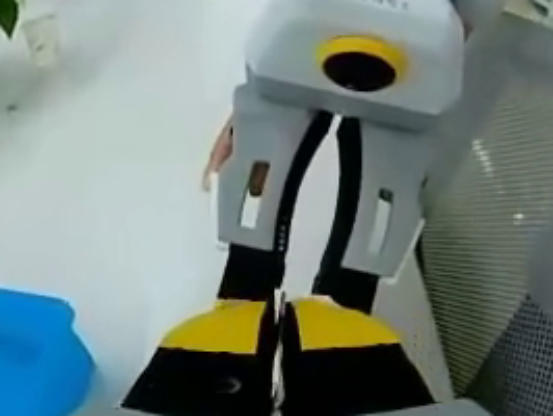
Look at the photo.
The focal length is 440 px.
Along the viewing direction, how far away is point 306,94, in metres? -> It's 0.151 m away.
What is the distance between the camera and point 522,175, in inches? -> Approximately 9.9 in.
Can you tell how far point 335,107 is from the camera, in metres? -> That's 0.157 m.
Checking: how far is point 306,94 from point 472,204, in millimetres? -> Straight line: 196 mm.
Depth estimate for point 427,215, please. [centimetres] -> That's 33.2 cm.
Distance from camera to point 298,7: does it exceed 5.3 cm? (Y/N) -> Y
